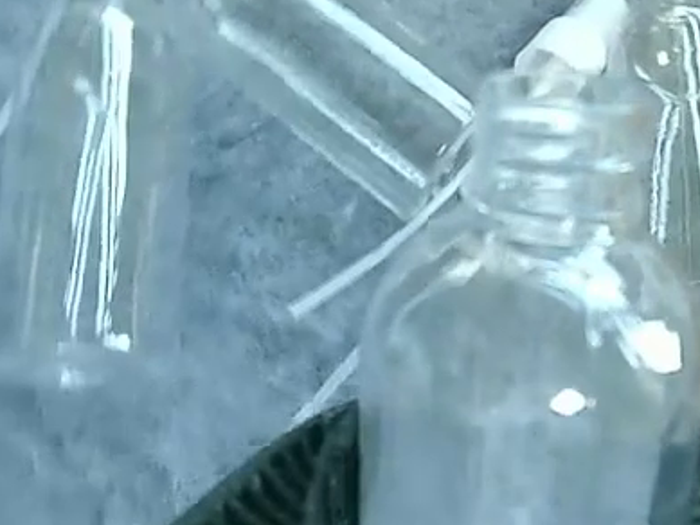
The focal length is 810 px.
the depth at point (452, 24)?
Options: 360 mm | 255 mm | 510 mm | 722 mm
255 mm

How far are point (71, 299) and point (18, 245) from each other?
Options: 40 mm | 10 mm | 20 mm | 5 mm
20 mm

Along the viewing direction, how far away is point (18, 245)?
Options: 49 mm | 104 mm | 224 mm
224 mm

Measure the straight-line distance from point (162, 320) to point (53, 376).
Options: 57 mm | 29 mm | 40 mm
29 mm

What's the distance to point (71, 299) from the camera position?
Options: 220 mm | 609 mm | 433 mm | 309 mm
220 mm

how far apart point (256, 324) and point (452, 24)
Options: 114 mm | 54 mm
114 mm

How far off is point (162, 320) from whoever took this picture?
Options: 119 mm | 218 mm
218 mm

